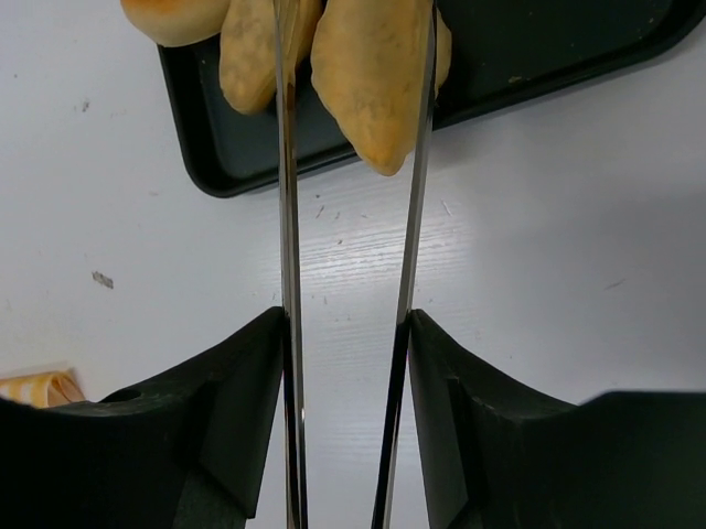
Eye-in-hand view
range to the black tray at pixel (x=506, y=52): 25.5 centimetres
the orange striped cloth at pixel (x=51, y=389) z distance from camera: 45.0 centimetres
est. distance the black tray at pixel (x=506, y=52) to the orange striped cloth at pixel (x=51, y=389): 52.6 centimetres
